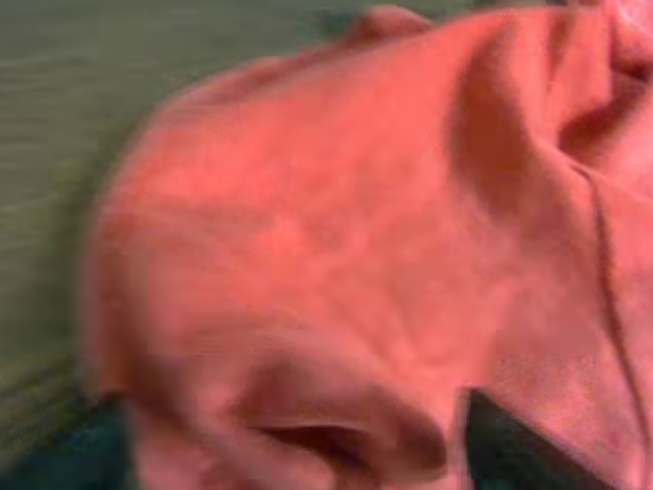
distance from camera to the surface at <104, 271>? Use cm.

around 10.0 centimeters

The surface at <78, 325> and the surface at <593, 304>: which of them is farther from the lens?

the surface at <593, 304>

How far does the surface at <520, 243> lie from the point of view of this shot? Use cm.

around 12.9 centimeters

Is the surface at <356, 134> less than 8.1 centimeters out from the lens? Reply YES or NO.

NO

